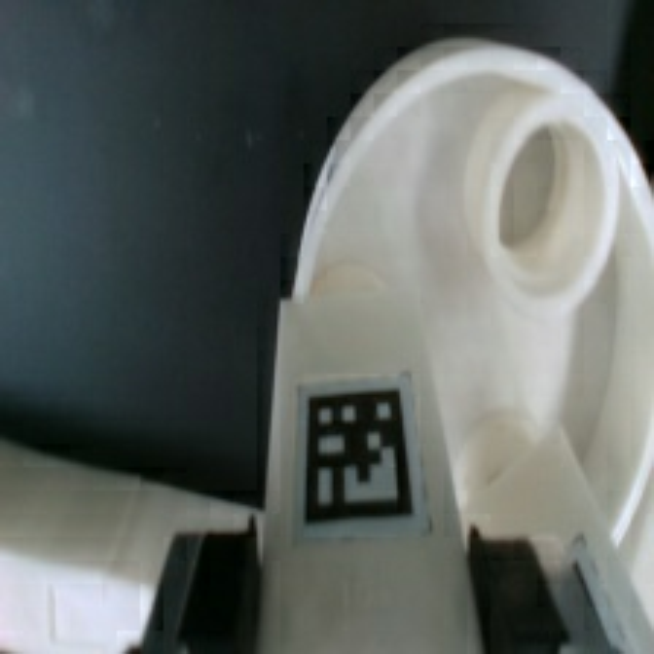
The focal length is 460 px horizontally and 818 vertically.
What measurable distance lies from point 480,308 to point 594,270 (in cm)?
3.2

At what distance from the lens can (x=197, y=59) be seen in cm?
13.7

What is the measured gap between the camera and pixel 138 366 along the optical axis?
0.515ft

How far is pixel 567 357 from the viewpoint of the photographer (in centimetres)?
14.6

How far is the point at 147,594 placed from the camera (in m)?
0.14

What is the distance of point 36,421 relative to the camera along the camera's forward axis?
0.528 ft

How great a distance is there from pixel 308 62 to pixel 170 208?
5.0 cm

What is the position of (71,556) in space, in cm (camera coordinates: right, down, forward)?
(-7.9, 4.0, 14.1)

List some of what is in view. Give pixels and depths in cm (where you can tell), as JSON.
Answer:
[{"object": "seat", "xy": [439, 162], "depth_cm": 13.4}, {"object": "held leg", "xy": [357, 439]}]

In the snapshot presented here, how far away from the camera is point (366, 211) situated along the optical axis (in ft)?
0.45

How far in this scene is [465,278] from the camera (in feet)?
0.46

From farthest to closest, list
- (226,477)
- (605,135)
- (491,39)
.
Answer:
(226,477) > (491,39) > (605,135)

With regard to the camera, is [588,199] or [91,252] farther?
[91,252]

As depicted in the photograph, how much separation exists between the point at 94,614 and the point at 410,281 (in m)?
0.11

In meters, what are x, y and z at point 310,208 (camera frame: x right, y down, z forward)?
(-0.006, -0.019, 0.141)

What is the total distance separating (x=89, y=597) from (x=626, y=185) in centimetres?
16.2

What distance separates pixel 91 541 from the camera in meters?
0.14

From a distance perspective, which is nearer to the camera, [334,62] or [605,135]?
[605,135]
